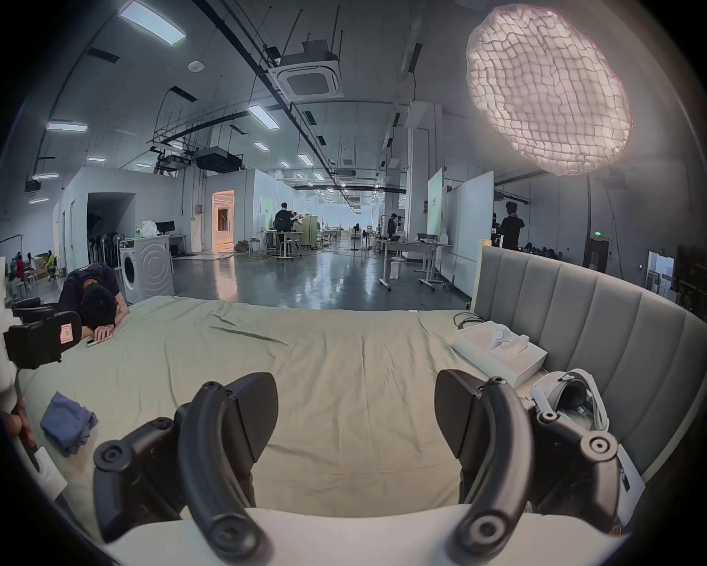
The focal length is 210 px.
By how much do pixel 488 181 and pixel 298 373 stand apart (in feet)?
9.71

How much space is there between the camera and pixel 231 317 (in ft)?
2.74

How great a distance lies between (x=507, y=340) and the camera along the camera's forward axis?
0.52 meters

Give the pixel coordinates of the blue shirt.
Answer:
[68, 420]

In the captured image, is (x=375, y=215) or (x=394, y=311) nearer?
(x=394, y=311)

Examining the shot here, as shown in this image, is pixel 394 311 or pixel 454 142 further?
pixel 454 142

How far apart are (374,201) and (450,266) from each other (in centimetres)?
413.9

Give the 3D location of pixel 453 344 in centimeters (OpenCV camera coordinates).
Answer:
(35.5, 21.6, 67.1)

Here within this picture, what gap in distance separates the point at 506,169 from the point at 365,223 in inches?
213.38

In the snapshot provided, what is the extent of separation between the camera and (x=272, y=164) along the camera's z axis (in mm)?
6626

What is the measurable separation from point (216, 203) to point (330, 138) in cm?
477.1

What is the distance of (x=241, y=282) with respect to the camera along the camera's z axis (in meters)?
3.32

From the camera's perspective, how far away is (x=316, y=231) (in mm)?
6644

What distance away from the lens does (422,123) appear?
4837mm

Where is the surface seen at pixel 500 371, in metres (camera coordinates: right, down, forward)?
(0.418, 0.249, 0.466)

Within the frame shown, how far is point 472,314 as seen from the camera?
968mm

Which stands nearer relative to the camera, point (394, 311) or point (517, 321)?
point (517, 321)

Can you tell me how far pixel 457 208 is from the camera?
10.698ft
